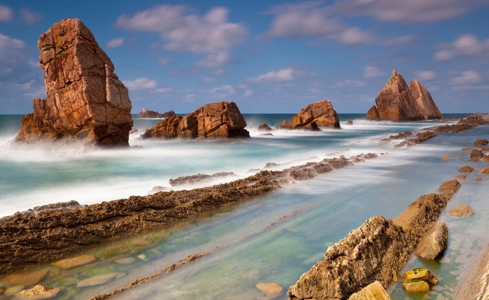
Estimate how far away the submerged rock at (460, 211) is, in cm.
494.1
